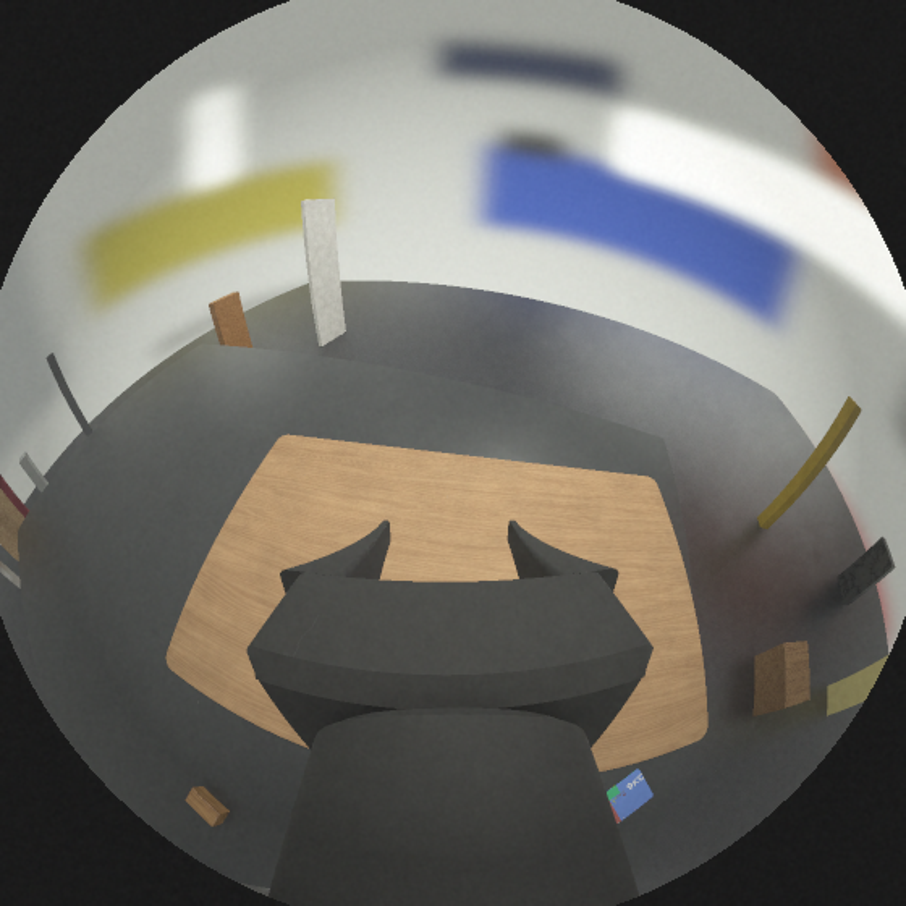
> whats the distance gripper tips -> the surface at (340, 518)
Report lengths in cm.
~26.4 cm
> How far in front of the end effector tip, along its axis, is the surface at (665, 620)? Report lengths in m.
~0.073 m
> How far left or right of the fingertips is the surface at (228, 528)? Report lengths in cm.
31.9 cm left
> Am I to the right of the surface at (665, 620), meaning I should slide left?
No
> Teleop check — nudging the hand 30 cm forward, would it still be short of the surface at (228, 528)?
No
